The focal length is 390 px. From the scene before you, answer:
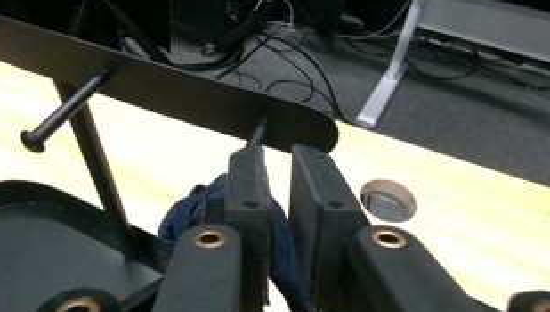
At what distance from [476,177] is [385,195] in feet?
0.31

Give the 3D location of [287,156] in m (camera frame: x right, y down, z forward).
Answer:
(0.011, 0.000, 0.382)

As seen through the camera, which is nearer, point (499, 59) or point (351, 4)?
point (499, 59)

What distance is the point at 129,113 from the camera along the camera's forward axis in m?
0.41

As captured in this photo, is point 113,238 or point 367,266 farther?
point 113,238

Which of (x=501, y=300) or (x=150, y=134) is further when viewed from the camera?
(x=150, y=134)

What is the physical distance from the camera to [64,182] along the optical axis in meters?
0.34

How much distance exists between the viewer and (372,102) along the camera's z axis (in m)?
1.47

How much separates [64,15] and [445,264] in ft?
4.58

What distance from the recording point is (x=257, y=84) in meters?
1.54

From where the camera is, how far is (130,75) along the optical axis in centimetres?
14.3

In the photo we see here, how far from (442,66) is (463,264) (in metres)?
1.61

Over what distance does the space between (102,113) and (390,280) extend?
1.346 ft

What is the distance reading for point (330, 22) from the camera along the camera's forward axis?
1510mm

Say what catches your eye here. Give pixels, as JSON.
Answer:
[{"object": "dark blue cloth", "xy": [287, 264]}]

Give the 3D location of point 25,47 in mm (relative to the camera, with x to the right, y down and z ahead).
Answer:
(-103, -45, 152)

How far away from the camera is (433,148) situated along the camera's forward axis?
1.36 meters

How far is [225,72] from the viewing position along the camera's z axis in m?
1.58
